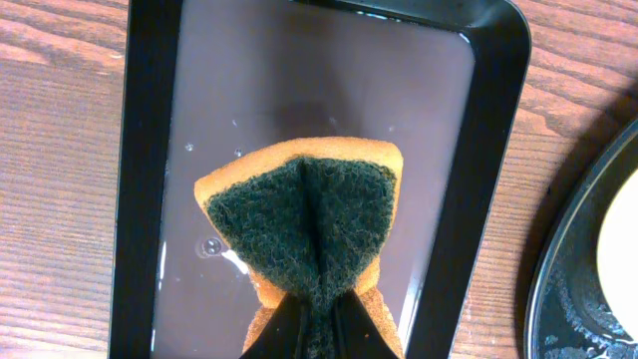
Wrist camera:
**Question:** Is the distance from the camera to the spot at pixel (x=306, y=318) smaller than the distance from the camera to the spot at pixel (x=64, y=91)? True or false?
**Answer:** True

